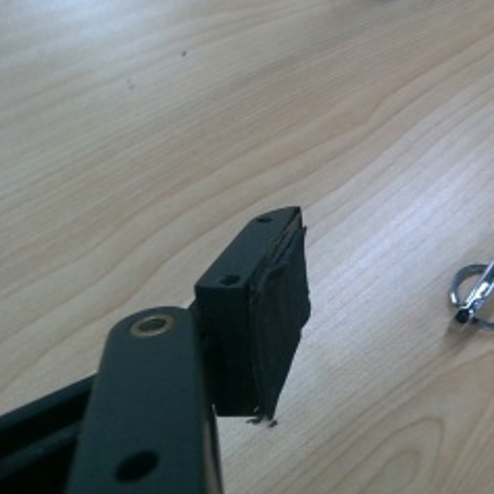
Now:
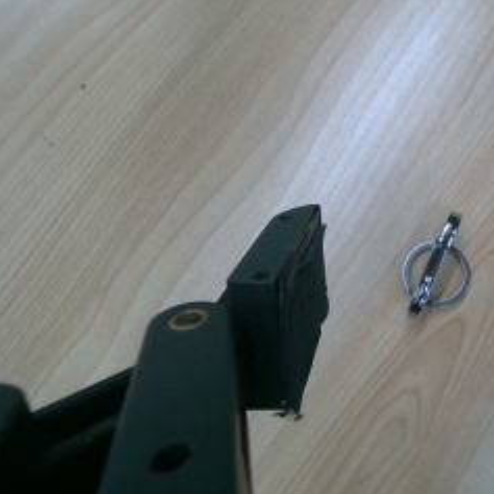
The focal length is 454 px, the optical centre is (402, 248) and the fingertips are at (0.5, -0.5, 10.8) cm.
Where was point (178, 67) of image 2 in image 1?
[277, 62]
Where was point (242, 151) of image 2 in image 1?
[312, 139]
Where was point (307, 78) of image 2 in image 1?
[391, 100]
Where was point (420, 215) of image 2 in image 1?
[477, 238]
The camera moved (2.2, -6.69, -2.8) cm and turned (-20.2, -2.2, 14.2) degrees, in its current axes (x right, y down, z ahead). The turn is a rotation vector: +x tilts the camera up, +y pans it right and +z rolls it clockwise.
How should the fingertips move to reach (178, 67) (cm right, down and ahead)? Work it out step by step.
In image 1: (277, 62)
Lens distortion: small
Without the rotation = (277, 62) rotated by (20.2, 2.2, -14.2) degrees = (196, -113)
Disparity in y = -113 - 67 = -180 px
Pixels from centre = -113 - 248 = -361 px
Depth = (focal length * move down - pixels from centre * move ahead) / disparity = (454 * (-6.69) - (-361) * (-2.8)) / (-180) = (-3037.26 - 1010.8) / (-180) = -4048.06 / (-180) = 22.5 cm
Right of the camera = (x - centre x) * depth / focal length = (178 - 402) * 22.5 / 454 = -11.1 cm
Down from the camera = (y - centre y) * depth / focal length = (67 - 248) * 22.5 / 454 = -9.0 cm
From the fingertips = (right, down, depth) - fingertips = (-11.1, -9.0, 22.5) - (0.5, -0.5, 10.8) = (-11.6, -8.5, 11.7) cm
Between the fingers? no
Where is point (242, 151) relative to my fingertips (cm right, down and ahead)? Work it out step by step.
In image 1: (312, 139)
Lens distortion: small
Without the rotation = (312, 139) rotated by (20.2, 2.2, -14.2) degrees = (268, -21)
Disparity in y = -21 - 151 = -172 px
Pixels from centre = -21 - 248 = -269 px
Depth = (focal length * move down - pixels from centre * move ahead) / disparity = (454 * (-6.69) - (-269) * (-2.8)) / (-172) = (-3037.26 - 753.2) / (-172) = -3790.46 / (-172) = 22.0 cm
Right of the camera = (x - centre x) * depth / focal length = (242 - 402) * 22.0 / 454 = -7.8 cm
Down from the camera = (y - centre y) * depth / focal length = (151 - 248) * 22.0 / 454 = -4.7 cm
From the fingertips = (right, down, depth) - fingertips = (-7.8, -4.7, 22.0) - (0.5, -0.5, 10.8) = (-8.3, -4.2, 11.2) cm
Between the fingers? no
